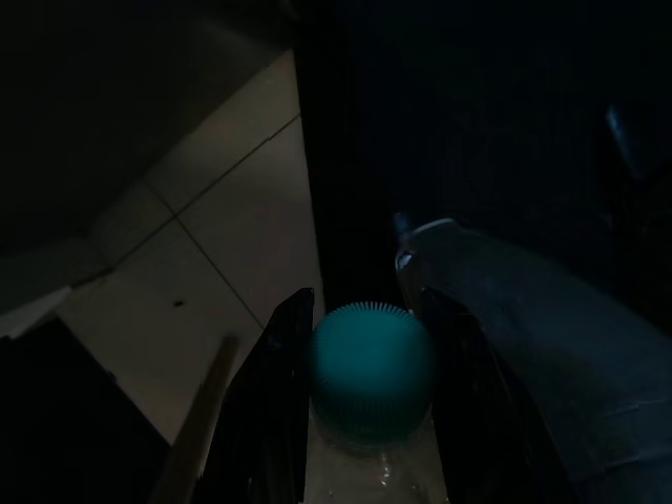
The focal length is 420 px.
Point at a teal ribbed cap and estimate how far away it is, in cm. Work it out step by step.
Pixel: (372, 354)
Edges: (372, 302), (372, 444)
Size in the image = 444 - 302 = 142 px
Physical size ~ 2.9 cm
Depth = focal length * physical size / size in the image = 420 * 2.9 / 142 = 8.6 cm
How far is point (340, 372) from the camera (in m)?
0.082
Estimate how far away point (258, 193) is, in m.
0.618
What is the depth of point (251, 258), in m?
0.647
